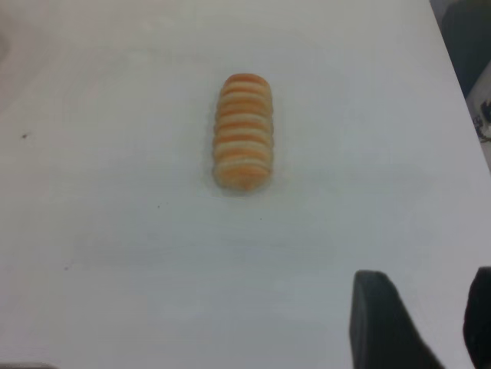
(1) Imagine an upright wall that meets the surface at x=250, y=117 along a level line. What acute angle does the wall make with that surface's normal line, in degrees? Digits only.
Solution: 6
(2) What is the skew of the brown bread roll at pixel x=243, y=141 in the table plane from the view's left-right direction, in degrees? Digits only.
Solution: 88
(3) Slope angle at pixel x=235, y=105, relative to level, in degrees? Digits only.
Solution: 16
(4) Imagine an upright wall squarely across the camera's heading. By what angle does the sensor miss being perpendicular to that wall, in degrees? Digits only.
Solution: 32
